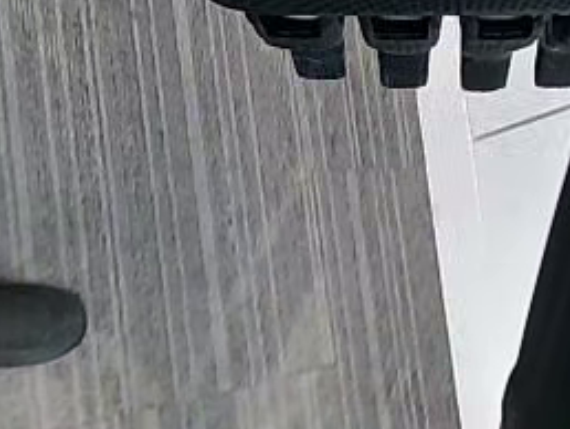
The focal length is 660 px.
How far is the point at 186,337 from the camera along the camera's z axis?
662mm

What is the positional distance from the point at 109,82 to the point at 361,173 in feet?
0.91

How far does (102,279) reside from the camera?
2.087 ft

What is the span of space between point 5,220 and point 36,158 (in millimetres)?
57

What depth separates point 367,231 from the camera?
2.473ft

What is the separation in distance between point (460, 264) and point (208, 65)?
1.159 ft

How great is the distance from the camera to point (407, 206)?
0.78 m

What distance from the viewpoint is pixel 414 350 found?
0.77 meters

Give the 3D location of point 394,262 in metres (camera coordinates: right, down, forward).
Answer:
(0.128, 0.055, 0.765)

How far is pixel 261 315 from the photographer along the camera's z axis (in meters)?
0.69

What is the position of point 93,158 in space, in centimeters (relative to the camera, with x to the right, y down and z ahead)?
(-16.6, -5.2, 64.2)

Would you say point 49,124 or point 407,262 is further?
point 407,262

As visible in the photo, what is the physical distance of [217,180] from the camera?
0.69m

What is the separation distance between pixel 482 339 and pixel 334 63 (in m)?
0.65

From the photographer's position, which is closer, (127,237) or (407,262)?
(127,237)

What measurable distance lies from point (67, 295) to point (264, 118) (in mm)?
252

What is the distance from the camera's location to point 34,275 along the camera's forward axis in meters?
0.61

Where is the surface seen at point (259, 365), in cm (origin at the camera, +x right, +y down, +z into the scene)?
(-2.3, 15.1, 68.9)

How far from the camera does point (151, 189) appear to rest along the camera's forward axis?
25.98 inches
